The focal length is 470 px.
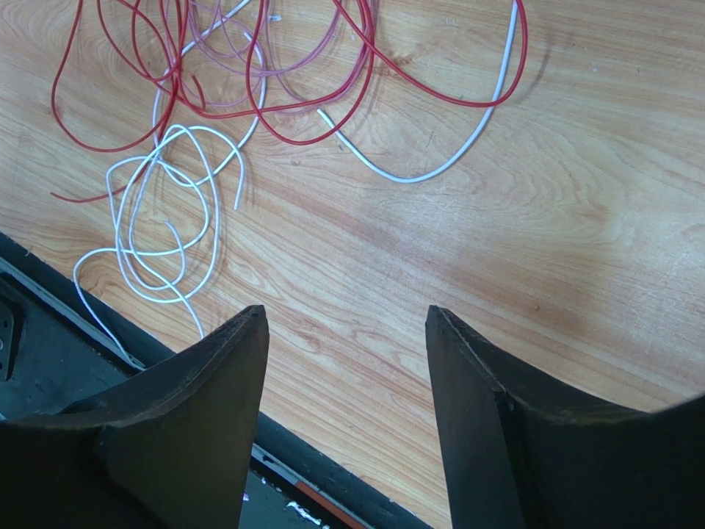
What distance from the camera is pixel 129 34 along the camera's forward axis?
295mm

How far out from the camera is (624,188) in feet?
0.602

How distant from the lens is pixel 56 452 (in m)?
0.047

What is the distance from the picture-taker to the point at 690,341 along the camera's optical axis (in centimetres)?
17.9

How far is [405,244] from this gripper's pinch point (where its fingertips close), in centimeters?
8.7

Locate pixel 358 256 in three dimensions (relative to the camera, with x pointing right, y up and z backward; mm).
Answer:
(3, 4, -239)

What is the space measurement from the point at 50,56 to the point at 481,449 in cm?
39.2

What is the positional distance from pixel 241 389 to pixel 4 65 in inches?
15.57

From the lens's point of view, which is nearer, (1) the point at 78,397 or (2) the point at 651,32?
(2) the point at 651,32

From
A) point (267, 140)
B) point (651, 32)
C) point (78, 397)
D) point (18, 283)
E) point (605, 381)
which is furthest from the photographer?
point (18, 283)

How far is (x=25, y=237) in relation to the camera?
1.233ft

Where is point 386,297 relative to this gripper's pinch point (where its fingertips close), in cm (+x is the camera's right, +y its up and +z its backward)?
(1.9, 0.0, -8.5)

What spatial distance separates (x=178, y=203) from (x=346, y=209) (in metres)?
0.117

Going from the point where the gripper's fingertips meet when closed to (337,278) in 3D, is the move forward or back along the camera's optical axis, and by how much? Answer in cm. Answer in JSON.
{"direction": "forward", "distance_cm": 9.7}

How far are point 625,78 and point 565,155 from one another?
34mm

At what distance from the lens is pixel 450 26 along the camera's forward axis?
0.675 ft

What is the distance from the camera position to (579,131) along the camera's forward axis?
0.618 feet

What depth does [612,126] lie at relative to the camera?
0.183m

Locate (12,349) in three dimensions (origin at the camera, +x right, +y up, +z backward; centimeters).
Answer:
(-28.4, -7.1, -38.9)

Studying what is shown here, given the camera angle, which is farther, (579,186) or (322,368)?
(322,368)

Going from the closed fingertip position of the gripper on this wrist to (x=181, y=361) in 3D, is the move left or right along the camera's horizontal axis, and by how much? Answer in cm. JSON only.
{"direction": "left", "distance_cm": 3.3}

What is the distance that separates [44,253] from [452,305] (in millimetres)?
323

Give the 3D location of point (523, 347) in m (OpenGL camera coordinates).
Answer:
(0.075, -0.036, -0.208)

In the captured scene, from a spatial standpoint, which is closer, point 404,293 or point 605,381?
point 605,381

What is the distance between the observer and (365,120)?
0.752 ft

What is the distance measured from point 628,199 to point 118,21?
31.1 centimetres

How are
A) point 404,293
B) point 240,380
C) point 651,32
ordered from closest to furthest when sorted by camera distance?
point 240,380 → point 651,32 → point 404,293
